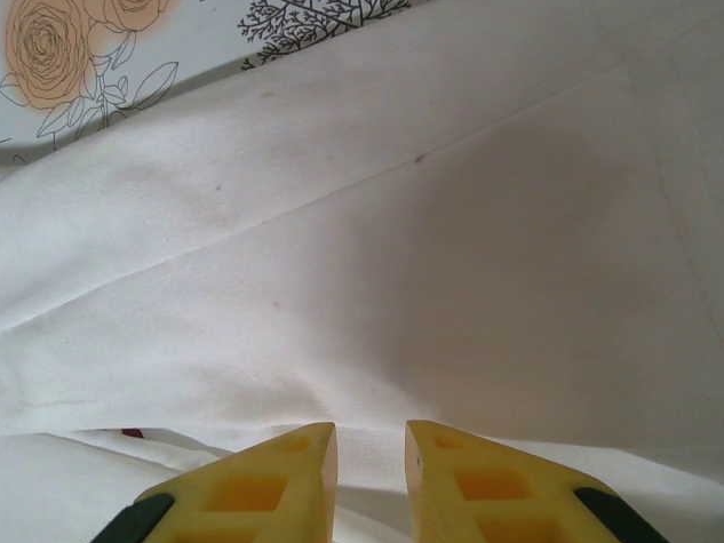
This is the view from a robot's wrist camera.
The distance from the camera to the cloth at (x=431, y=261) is 11 centimetres.
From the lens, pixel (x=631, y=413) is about 10 centimetres away.
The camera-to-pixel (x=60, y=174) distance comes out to 13 centimetres.
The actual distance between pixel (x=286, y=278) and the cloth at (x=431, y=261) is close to 4 centimetres.
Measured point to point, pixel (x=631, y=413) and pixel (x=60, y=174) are 17 centimetres apart.
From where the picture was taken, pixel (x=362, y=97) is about 11 centimetres away.
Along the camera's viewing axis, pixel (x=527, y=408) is 11 centimetres out.
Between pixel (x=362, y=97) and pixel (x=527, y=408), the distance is 9 centimetres.
